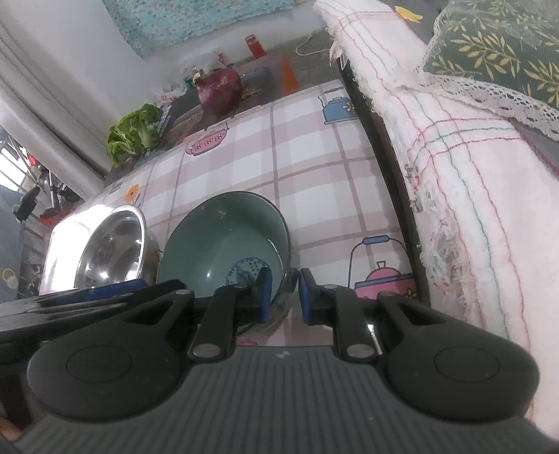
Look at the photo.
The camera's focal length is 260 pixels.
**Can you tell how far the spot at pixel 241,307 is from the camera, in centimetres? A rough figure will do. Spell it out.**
Nine centimetres

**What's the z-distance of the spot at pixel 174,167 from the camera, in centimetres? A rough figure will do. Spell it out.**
Thirty-five centimetres

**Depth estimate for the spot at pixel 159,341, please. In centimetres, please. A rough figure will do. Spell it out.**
Five centimetres

